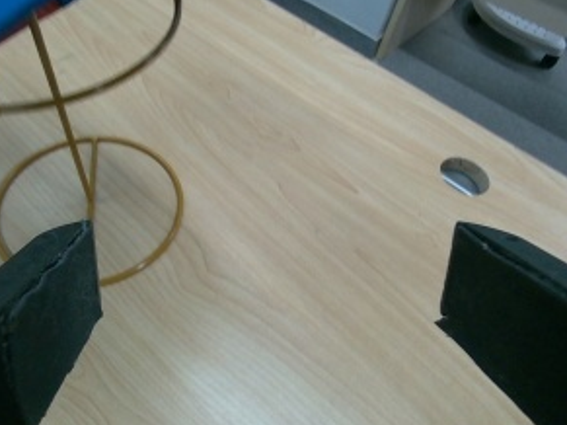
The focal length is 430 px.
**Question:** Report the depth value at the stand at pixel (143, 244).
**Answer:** 0.335 m.

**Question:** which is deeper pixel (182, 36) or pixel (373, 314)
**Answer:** I think pixel (182, 36).

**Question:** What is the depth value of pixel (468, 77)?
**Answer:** Its depth is about 1.619 m.

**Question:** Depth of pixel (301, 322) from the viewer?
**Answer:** About 0.325 m.

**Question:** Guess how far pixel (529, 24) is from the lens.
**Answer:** The camera is 1.669 m from pixel (529, 24).

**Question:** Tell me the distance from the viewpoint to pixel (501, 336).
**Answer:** Roughly 0.083 m.

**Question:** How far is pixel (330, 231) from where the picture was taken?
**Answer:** It's 0.379 m away.

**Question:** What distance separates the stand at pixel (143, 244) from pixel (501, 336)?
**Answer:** Just about 0.296 m.

